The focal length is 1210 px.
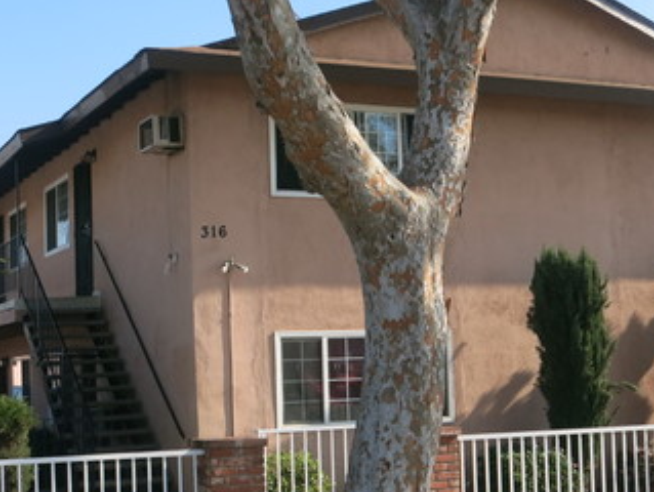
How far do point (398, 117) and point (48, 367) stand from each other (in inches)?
220

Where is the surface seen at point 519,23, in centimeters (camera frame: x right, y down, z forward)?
(253, -290, 1589)

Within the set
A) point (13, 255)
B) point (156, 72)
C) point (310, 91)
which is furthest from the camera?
point (13, 255)

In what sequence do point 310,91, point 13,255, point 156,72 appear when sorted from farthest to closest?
point 13,255 > point 156,72 > point 310,91

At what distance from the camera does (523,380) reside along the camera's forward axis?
50.5 ft

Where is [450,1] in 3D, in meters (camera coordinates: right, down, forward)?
(0.72, -1.42, 7.09)

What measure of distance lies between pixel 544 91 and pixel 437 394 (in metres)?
9.74

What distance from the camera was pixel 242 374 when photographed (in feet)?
45.4

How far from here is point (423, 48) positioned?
712 centimetres

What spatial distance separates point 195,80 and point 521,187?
4.51 m

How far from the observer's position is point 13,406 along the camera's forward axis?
1344cm

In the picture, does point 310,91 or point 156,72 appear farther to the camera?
point 156,72

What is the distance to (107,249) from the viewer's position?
17.0 meters

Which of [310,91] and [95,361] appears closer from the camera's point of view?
[310,91]

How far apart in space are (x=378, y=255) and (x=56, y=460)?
3.75 metres

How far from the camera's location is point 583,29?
53.5 feet

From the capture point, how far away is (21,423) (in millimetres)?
13449

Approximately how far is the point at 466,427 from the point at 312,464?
271 cm

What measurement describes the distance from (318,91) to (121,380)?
10.2 metres

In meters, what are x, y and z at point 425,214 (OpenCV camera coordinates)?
(0.53, -0.17, 6.50)

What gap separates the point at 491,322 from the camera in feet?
50.2

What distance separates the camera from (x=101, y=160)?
1737cm
